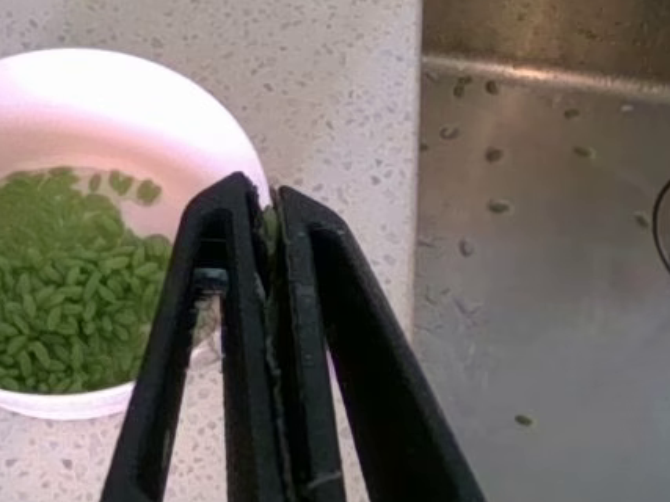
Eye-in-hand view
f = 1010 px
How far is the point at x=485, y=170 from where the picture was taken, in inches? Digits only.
23
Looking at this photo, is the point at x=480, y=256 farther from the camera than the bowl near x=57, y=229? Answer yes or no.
Yes.
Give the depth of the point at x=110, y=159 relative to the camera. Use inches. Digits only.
12
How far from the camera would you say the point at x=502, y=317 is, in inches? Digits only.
22
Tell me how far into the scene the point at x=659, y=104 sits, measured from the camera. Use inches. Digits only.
25
